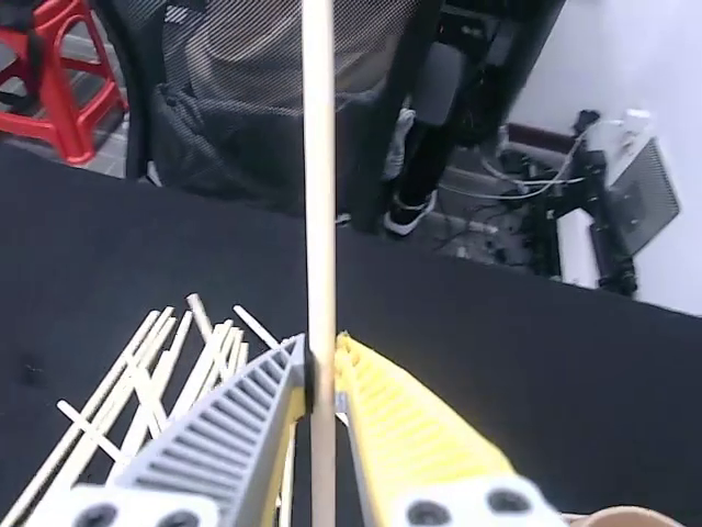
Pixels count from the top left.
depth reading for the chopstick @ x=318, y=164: 12.0 cm
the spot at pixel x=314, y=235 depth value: 12.5 cm
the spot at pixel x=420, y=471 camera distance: 8.5 cm
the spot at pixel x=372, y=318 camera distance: 46.9 cm
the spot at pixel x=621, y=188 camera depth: 134.0 cm
